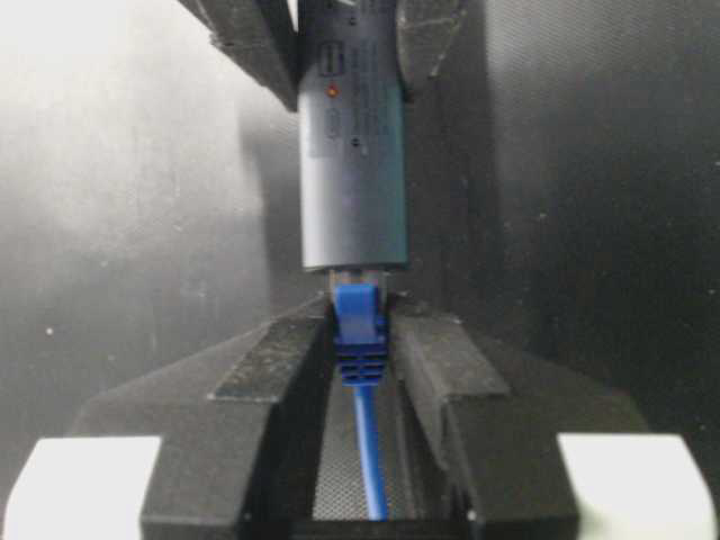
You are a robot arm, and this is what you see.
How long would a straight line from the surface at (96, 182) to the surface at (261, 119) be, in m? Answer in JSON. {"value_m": 0.054}
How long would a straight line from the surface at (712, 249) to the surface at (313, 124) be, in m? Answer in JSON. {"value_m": 0.112}
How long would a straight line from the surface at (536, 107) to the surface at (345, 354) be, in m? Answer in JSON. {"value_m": 0.095}
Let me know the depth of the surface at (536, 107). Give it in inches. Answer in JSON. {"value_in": 8.0}
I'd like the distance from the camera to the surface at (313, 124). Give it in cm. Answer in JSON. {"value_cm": 15.4}
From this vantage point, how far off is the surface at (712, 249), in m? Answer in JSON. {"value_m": 0.191}
